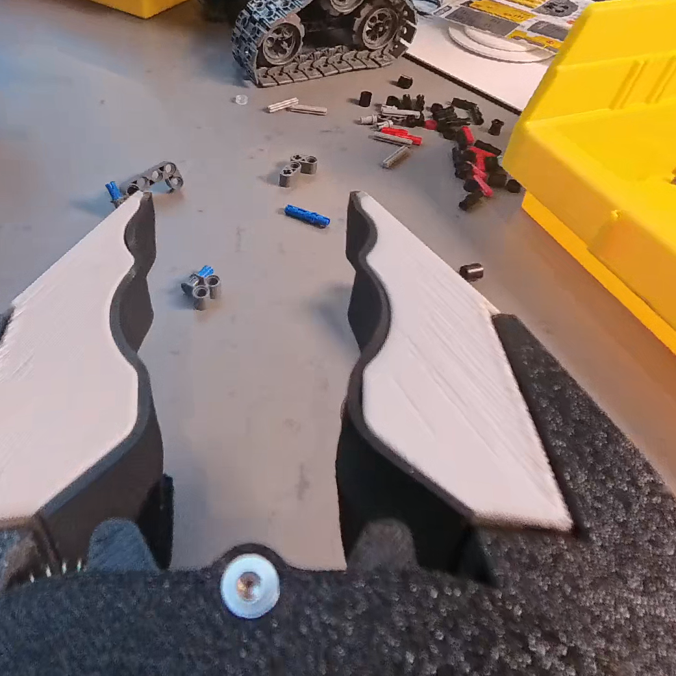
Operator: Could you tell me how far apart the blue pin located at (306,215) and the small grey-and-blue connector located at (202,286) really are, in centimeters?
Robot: It comes to 7.1 cm.
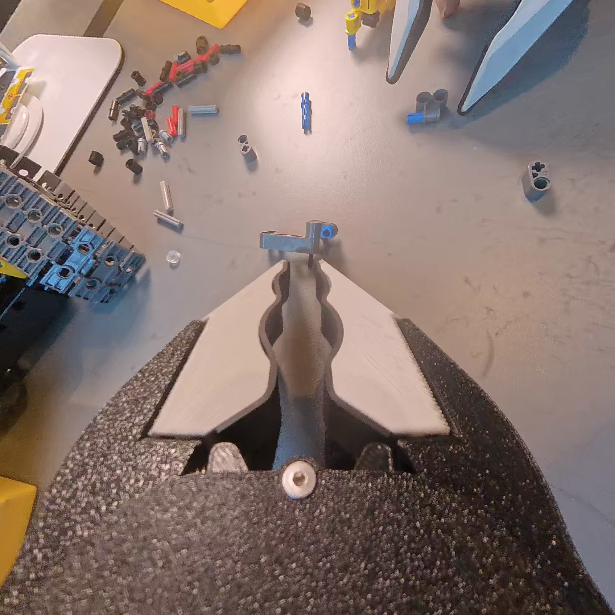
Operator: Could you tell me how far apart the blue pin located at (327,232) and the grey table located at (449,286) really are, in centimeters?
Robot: It comes to 6.3 cm.
